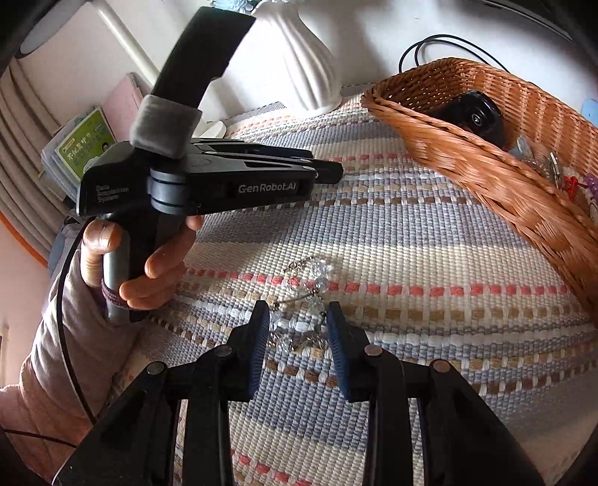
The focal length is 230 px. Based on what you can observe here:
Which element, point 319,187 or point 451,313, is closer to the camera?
point 451,313

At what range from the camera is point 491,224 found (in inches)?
4.52

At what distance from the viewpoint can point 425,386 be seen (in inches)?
2.44

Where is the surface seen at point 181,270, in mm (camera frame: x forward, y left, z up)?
(150, 84, -15)

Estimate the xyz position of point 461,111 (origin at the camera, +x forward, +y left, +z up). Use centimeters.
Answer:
(12.6, -13.3, 11.2)

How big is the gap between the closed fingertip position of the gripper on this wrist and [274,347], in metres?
0.028

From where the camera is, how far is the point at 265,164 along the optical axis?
110mm

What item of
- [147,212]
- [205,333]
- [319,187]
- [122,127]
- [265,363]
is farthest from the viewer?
[122,127]

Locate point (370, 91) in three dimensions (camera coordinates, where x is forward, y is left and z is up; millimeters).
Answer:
(137, -54, 119)

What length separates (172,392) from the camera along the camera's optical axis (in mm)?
62

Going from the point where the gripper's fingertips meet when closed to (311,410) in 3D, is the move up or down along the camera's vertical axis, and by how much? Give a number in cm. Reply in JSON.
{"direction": "down", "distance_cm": 5.1}

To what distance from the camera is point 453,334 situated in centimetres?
9.5

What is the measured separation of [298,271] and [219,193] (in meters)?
0.079

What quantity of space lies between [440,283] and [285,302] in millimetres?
97

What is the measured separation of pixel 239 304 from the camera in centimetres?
15.6

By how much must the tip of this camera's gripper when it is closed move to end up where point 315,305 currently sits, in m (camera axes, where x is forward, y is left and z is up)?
(0.007, -0.009, 0.002)

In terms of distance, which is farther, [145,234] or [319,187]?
[319,187]

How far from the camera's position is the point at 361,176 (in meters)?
0.180

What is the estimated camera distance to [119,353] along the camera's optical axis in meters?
0.155

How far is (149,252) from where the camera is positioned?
0.124m

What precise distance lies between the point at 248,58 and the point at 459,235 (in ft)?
1.308

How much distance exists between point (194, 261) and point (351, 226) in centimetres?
14.2

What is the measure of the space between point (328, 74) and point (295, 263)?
0.228 m

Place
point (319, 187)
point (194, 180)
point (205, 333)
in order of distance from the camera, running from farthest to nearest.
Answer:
point (319, 187) > point (205, 333) > point (194, 180)

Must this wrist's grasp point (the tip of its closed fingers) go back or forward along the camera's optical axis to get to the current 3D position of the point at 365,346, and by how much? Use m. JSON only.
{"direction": "back", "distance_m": 0.048}

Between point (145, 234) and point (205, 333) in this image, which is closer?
point (145, 234)
